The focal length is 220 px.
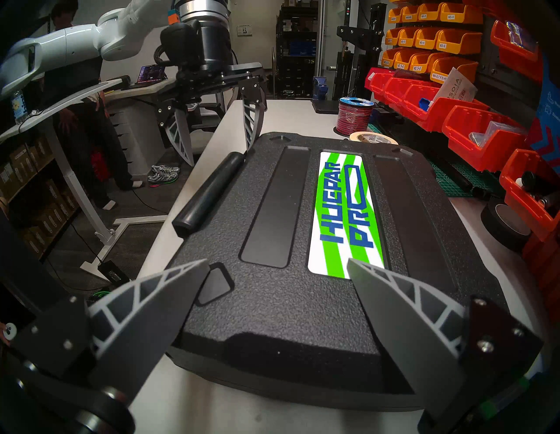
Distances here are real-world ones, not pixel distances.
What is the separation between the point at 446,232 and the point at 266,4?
18.466 feet

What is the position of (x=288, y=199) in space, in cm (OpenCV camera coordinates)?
(0.9, -1.1, 15.7)

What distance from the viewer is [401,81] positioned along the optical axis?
1.559 ft

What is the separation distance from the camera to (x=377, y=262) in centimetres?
11.5

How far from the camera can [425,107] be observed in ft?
1.304

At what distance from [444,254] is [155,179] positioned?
2255mm

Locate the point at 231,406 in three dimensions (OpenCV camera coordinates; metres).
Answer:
(-0.035, 0.149, 0.143)

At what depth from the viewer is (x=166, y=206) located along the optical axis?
67.58 inches

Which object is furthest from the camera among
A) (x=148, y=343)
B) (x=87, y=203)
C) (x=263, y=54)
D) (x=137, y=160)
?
(x=263, y=54)

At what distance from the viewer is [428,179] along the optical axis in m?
0.185

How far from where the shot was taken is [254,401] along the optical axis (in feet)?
0.484

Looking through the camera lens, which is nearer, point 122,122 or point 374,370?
point 374,370

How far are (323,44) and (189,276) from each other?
2377 mm

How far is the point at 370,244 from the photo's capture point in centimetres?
12.6

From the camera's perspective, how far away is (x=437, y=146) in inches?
20.23

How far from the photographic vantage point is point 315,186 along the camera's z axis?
174mm

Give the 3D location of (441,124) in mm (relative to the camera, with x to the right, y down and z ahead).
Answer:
(322, -178, 364)

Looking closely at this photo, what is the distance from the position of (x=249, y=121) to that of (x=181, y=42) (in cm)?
11.1

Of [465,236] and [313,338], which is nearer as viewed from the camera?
[313,338]

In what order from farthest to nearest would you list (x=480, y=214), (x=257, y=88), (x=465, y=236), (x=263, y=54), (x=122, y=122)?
(x=263, y=54) → (x=122, y=122) → (x=480, y=214) → (x=257, y=88) → (x=465, y=236)

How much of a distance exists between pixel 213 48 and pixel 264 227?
8.93 inches

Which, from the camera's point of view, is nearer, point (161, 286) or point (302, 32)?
point (161, 286)

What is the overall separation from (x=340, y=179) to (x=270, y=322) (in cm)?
13.5
